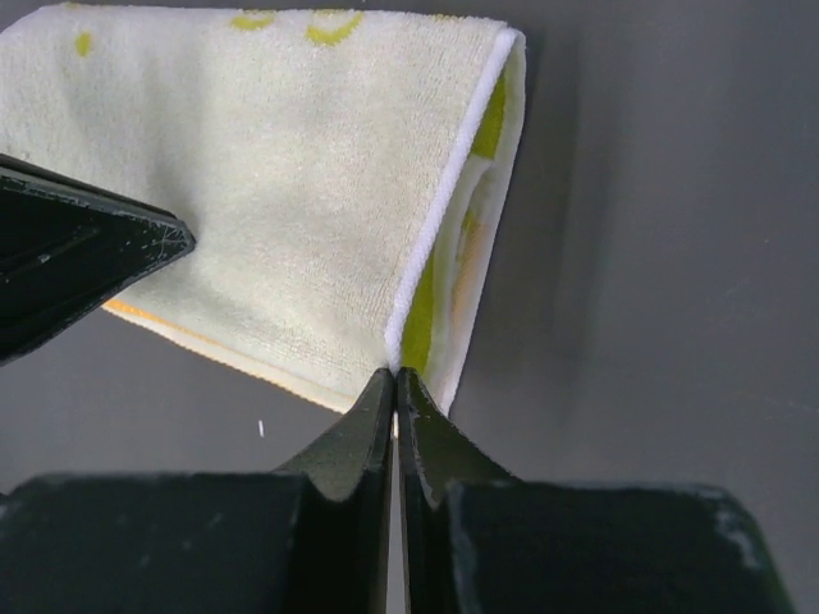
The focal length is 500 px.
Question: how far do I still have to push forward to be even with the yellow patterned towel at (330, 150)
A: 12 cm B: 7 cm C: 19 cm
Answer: B: 7 cm

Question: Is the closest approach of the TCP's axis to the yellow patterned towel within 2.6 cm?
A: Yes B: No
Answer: B: No

